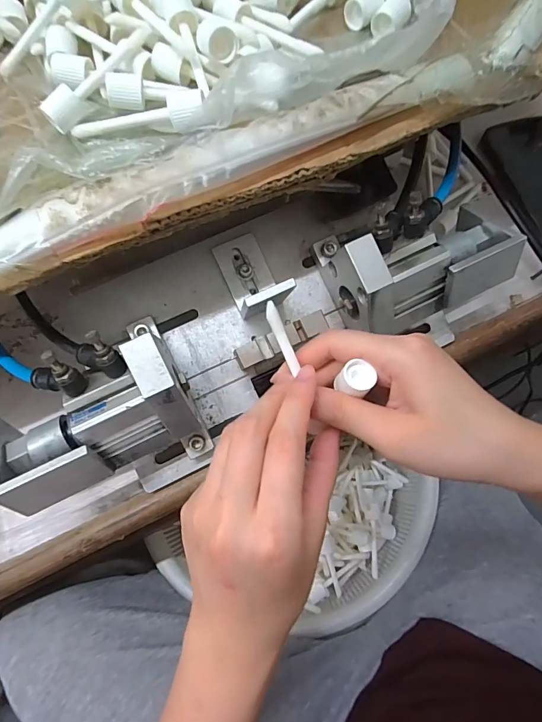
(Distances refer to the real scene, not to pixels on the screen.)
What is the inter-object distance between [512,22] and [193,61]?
19.8cm

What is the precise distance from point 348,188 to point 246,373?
0.523ft

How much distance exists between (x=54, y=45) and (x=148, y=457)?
0.925 ft

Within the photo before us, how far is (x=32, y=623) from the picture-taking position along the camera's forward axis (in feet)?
1.089

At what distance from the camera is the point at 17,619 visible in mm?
336

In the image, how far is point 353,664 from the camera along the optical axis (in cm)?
38.5

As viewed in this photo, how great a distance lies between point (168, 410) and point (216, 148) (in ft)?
0.516

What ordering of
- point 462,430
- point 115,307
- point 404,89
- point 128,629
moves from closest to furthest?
point 462,430 → point 404,89 → point 115,307 → point 128,629

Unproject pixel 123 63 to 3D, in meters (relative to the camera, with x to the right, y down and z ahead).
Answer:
(-0.091, -0.184, 0.248)

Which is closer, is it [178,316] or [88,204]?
[88,204]

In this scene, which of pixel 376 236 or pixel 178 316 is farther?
pixel 178 316

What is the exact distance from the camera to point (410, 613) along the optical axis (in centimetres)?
40.3

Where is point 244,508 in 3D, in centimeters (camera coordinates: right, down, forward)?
(-1.1, 6.4, 17.3)

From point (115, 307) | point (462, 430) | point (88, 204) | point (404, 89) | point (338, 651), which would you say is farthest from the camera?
point (338, 651)

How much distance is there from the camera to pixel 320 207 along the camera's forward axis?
328mm

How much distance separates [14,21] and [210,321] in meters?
0.228

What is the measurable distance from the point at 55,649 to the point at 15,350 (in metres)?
0.253

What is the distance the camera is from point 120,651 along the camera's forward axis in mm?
331

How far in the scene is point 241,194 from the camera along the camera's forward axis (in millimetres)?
232

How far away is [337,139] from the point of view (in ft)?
0.799

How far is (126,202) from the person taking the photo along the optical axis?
21.2cm

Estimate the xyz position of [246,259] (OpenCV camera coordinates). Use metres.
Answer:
(-0.019, -0.079, 0.314)

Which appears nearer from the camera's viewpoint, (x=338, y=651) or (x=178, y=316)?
(x=178, y=316)
